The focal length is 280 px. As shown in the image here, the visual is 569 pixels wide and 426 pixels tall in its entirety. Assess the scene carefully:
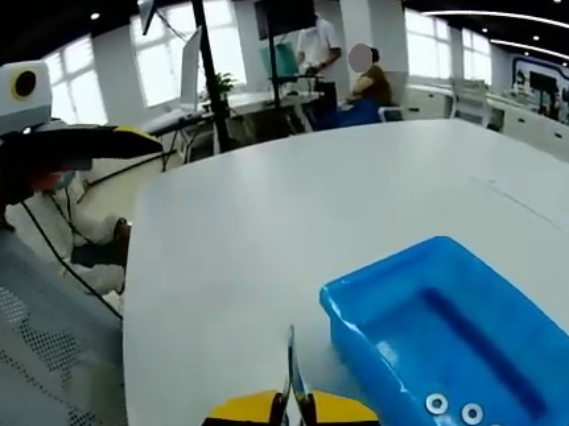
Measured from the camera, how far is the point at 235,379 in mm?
168

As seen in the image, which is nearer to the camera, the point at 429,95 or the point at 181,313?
the point at 181,313

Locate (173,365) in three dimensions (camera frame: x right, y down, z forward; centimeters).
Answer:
(-8.8, 11.5, 18.0)

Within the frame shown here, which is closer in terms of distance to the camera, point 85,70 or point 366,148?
point 366,148

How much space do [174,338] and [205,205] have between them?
252mm

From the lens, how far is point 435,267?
0.649 ft

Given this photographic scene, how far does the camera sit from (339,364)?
16.9cm

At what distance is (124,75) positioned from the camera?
3164 millimetres

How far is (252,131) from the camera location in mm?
2670

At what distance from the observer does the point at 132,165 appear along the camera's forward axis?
12.768ft

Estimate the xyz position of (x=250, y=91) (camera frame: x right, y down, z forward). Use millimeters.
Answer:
(-525, -1886, 4001)

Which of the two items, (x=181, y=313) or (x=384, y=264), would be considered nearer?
(x=384, y=264)

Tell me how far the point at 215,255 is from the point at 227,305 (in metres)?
0.08

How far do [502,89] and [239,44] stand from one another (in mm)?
5634

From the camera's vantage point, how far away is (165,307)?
23.8 centimetres

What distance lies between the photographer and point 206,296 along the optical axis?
0.809 feet

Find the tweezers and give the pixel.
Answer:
(291, 367)

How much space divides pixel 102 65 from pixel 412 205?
4.37 m
